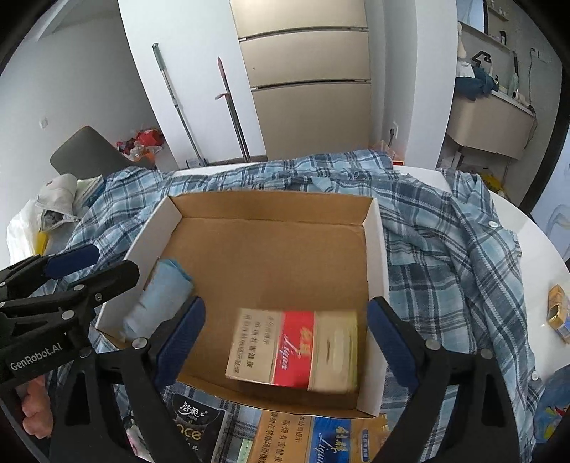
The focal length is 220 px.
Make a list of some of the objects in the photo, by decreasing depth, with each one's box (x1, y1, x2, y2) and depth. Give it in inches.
- open cardboard box: [96, 191, 389, 418], 8.6 in
- blue plaid shirt: [48, 150, 543, 462], 6.3 in
- red beige cigarette carton: [226, 308, 358, 393], 5.3 in

